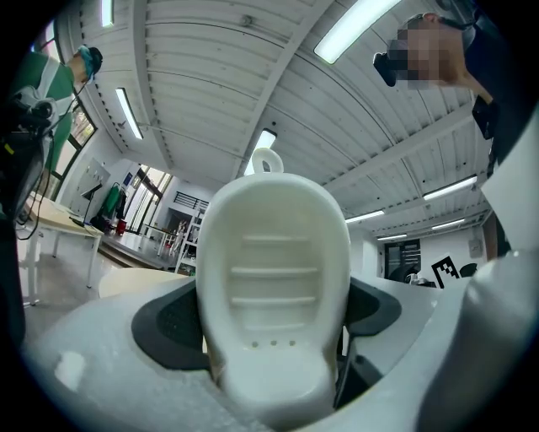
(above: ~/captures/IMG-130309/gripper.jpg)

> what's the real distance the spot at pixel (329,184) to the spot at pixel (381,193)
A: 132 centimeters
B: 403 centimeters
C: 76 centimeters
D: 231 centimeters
A: 132 centimeters
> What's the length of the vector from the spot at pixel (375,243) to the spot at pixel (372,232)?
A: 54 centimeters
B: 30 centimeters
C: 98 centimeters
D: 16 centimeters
A: 54 centimeters
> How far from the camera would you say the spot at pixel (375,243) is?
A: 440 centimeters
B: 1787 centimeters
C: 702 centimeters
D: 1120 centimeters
A: 440 centimeters
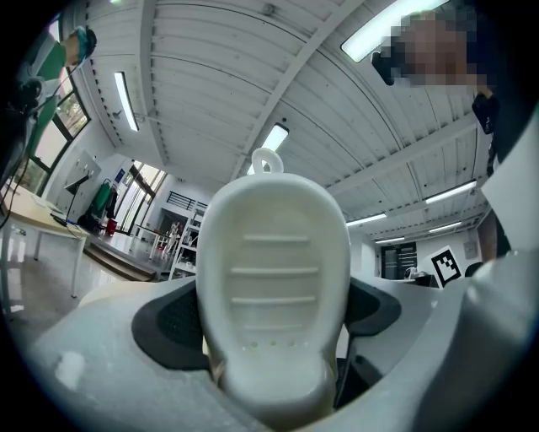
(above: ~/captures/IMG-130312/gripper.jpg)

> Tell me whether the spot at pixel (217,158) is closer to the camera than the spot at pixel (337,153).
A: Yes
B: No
B: No
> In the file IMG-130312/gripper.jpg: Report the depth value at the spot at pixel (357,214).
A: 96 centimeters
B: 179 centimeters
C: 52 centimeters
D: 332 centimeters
D: 332 centimeters
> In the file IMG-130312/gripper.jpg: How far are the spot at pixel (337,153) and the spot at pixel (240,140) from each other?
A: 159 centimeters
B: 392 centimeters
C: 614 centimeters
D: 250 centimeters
A: 159 centimeters
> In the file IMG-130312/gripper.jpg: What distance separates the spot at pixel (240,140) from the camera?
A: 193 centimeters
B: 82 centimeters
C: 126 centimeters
A: 193 centimeters
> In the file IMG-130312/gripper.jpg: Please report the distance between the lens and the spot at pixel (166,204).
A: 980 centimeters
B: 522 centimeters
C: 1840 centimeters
B: 522 centimeters
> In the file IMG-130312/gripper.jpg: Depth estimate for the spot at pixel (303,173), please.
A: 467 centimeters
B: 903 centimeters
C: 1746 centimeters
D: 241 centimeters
D: 241 centimeters
